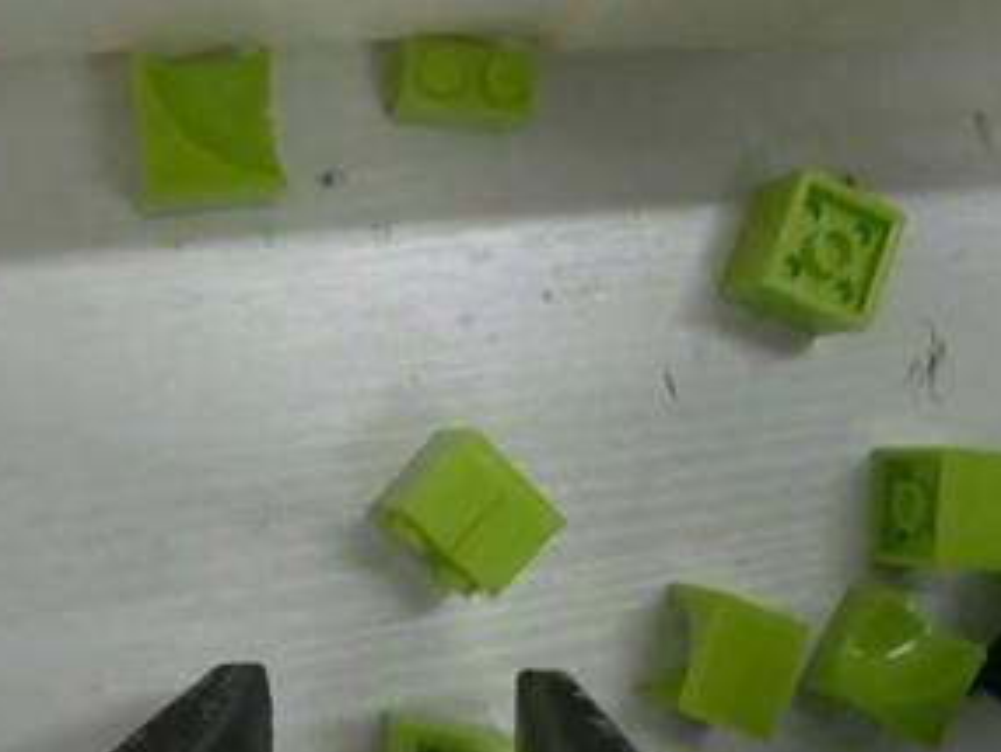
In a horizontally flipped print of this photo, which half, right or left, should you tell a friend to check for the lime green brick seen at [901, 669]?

Left

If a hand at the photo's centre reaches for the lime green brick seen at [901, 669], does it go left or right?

Right

